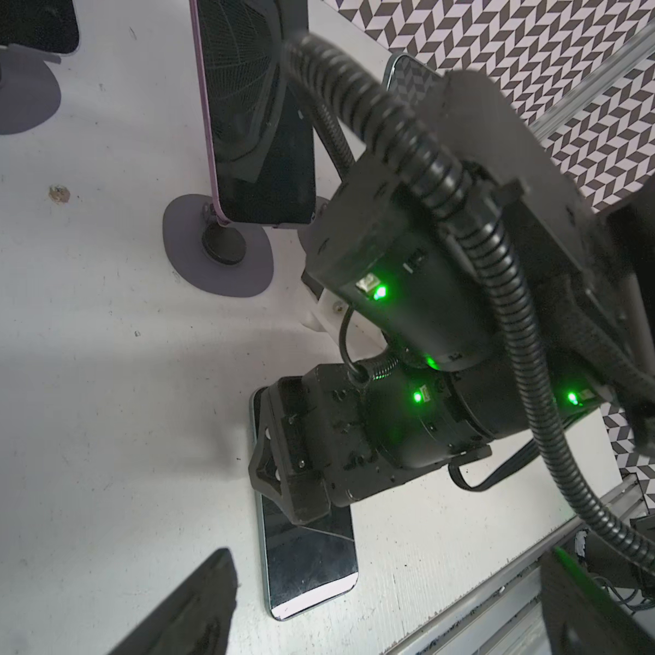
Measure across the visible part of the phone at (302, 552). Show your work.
Real size ≈ 7.1 cm
Edges: (262, 557), (355, 547)
Size in the image = √((355 − 262)² + (557 − 547)²) = 94 px
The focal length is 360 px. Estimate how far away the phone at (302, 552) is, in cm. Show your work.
Distance from the camera = focal length × real size ÷ size in the image = 360 × 7.1 ÷ 94 = 27.2 cm
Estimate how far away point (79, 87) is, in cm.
26.0
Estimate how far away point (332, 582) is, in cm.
26.8
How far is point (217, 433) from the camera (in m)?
0.249
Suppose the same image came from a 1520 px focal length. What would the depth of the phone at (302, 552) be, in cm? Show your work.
Distance from the camera = focal length × real size ÷ size in the image = 1520 × 7.1 ÷ 94 = 114.8 cm
